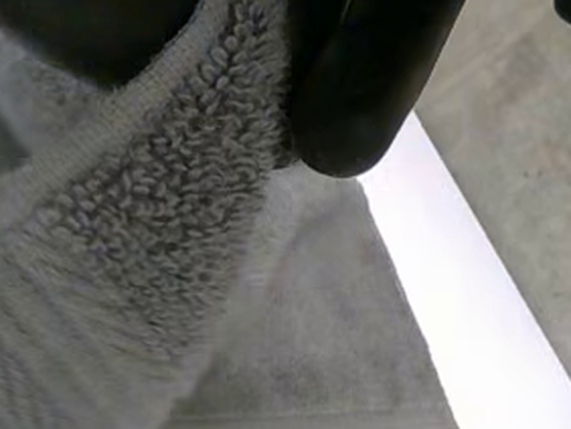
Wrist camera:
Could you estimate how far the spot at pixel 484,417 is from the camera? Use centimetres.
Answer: 47.9 centimetres.
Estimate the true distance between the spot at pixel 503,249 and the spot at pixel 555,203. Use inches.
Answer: 2.3 inches.
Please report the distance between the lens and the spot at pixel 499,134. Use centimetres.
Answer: 67.5 centimetres.
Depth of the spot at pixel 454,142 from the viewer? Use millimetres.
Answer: 700 millimetres.
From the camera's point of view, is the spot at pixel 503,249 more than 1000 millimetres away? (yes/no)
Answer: No.
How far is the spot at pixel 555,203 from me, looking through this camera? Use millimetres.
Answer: 642 millimetres.
